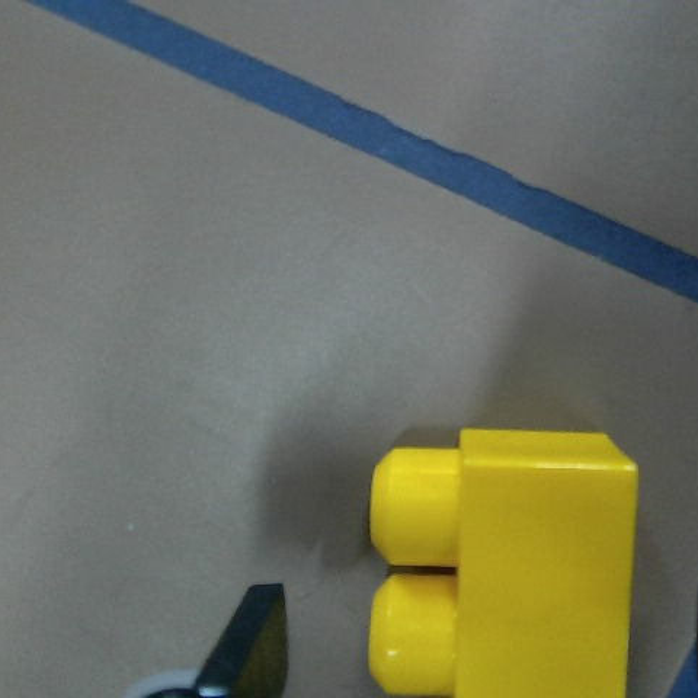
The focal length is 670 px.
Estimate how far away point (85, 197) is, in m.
0.168
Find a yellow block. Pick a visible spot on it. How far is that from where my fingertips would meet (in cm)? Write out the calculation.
Where the fingertips would meet: at (496, 593), depth ~ 16.0 cm
Yellow block: at (522, 509), depth ~ 14.4 cm
Forward = object depth - fingertip depth = 14.4 - 16.0 = -1.6 cm
Right of the fingertips ~ 0.4 cm
Down from the fingertips ~ -2.4 cm
Total distance = sqrt(forward**2 + right**2 + down**2) = sqrt((-1.6)**2 + 0.4**2 + (-2.4)**2) = 2.9 cm
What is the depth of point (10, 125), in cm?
16.7
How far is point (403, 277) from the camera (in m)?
0.170
